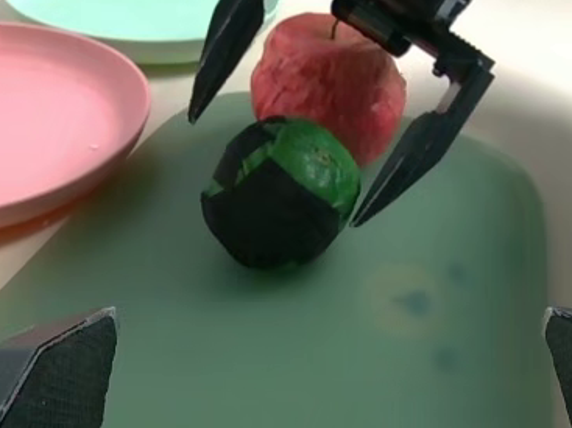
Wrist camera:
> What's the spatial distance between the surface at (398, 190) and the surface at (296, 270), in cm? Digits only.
5.5
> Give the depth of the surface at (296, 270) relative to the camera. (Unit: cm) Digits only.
26.0
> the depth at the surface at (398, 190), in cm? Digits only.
23.7
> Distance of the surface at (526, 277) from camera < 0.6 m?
yes
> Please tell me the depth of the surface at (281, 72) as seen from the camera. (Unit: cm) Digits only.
28.3
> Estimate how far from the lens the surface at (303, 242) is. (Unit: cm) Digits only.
23.4
